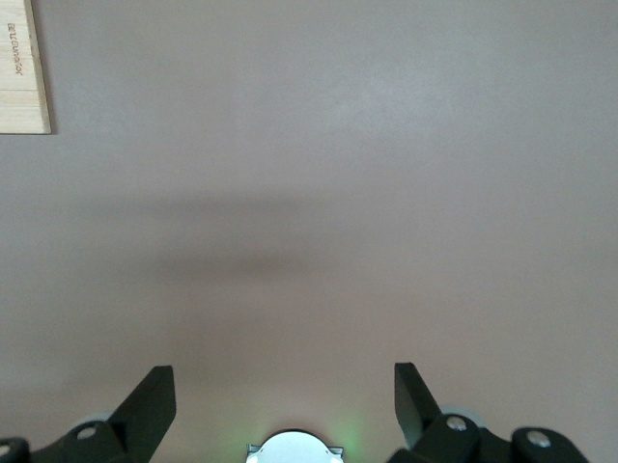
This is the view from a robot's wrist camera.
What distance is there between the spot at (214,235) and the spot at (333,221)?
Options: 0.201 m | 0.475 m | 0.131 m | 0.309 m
0.201 m
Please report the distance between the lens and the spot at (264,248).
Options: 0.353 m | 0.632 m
0.632 m
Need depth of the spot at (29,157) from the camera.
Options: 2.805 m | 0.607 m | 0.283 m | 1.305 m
0.607 m
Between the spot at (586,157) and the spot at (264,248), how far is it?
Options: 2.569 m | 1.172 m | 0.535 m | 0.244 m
0.535 m
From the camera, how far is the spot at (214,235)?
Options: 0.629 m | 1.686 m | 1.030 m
0.629 m
